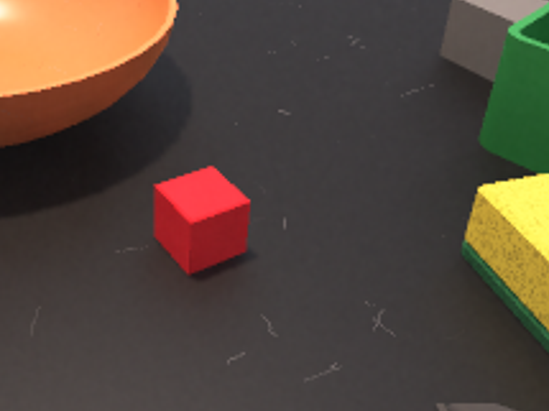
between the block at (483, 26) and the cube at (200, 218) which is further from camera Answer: The block lies farther out.
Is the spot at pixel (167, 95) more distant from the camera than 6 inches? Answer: yes
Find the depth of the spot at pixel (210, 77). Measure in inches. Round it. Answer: 15 inches from the camera.
